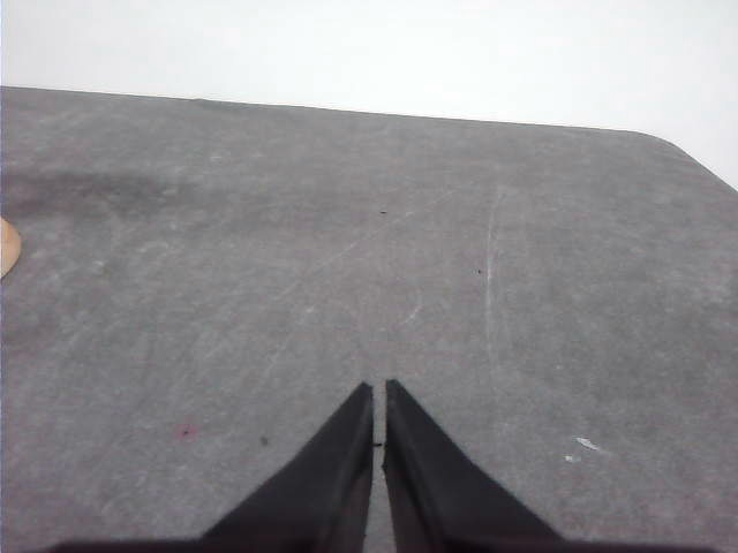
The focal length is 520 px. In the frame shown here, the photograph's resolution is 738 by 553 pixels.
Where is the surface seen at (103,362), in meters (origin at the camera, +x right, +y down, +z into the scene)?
(-0.147, 0.047, 0.280)

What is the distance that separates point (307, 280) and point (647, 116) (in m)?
0.562

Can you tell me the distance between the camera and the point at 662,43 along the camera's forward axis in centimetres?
64.1

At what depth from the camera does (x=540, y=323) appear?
33.8cm

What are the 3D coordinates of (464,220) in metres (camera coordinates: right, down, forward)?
(0.074, -0.047, 0.452)

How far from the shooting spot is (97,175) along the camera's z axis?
0.470m

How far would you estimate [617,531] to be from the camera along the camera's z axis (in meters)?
0.221

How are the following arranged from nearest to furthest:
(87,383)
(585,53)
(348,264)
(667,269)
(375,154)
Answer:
1. (87,383)
2. (348,264)
3. (667,269)
4. (375,154)
5. (585,53)

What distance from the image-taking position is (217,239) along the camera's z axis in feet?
1.293

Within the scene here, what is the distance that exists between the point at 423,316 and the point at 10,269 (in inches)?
10.60

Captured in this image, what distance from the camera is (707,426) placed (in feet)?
0.900

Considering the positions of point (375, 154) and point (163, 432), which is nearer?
point (163, 432)

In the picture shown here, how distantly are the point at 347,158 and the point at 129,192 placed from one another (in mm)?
215

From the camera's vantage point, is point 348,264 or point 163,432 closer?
point 163,432

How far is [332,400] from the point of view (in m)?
0.269

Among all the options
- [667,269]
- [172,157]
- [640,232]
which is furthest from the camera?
[172,157]

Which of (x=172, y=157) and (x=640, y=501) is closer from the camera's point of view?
(x=640, y=501)

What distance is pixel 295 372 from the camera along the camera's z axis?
11.17 inches

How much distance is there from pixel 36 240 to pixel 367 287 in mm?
239

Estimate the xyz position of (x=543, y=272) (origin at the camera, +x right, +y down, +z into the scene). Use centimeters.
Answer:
(12.3, -0.2, 39.0)

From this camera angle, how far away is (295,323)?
0.319 metres

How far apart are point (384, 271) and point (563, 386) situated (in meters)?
0.145

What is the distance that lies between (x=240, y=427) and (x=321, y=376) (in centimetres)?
5.1
